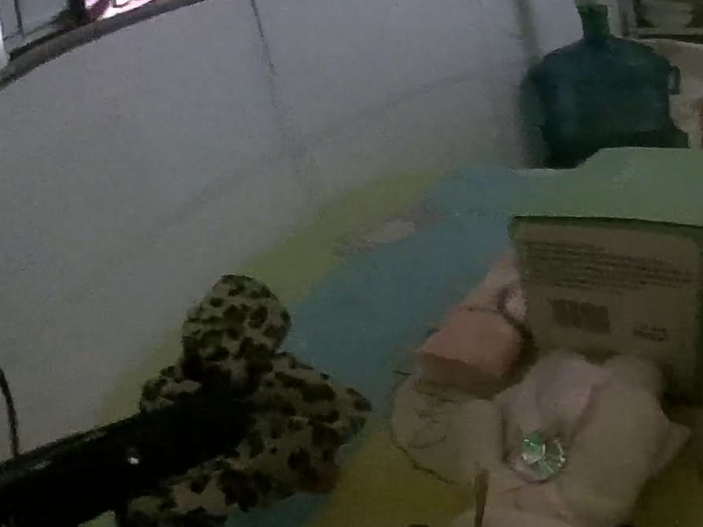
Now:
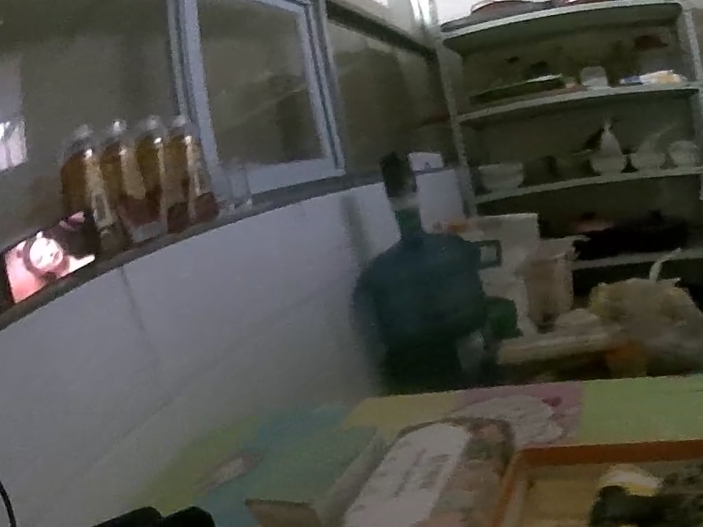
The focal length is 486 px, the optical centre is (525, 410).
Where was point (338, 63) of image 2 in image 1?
out of view
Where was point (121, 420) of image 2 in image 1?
[224, 171]
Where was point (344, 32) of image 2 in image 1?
out of view
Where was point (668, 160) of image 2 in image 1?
out of view
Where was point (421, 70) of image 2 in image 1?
out of view
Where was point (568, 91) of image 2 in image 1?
out of view
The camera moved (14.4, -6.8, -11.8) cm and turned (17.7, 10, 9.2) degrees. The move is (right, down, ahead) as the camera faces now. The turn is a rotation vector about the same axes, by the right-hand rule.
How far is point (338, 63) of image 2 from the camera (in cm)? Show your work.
In image 1: out of view, so can't triangulate
Estimated depth ≈ 106.4 cm
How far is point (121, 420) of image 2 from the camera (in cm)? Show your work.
In image 1: (224, 171)
Lens distortion: too large to triangulate
Estimated depth ≈ 41.6 cm
